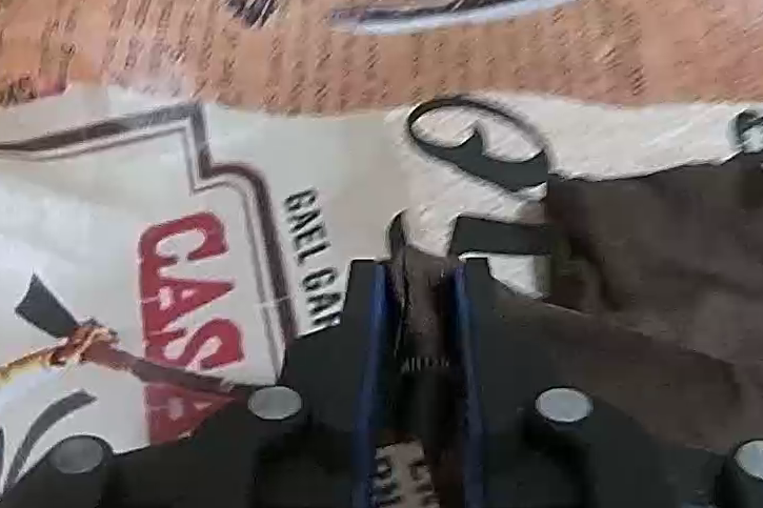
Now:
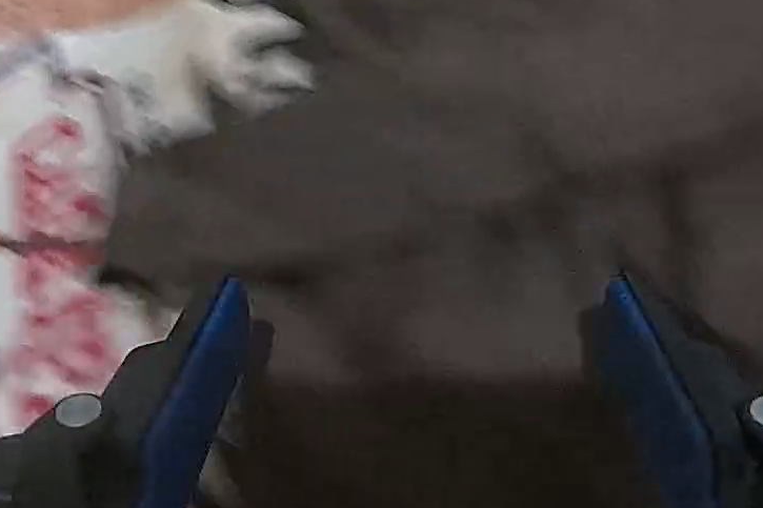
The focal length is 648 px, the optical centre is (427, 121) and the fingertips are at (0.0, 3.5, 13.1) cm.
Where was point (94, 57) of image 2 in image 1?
[248, 146]
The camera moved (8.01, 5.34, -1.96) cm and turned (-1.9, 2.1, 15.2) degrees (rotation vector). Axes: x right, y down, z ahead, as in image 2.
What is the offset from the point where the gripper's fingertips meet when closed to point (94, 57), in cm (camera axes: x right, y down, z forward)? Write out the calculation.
Same point in image 1: (248, 146)
Lens distortion: too large to triangulate
Depth by eye: about 28.6 cm
Right of the camera: about -16.3 cm
Down from the camera: about -3.1 cm
From the fingertips = (right, down, depth) - fingertips = (-16.3, -3.1, 28.6) - (0.0, 3.5, 13.1) = (-16.3, -6.6, 15.5) cm
Is that point where the fingertips would close? no
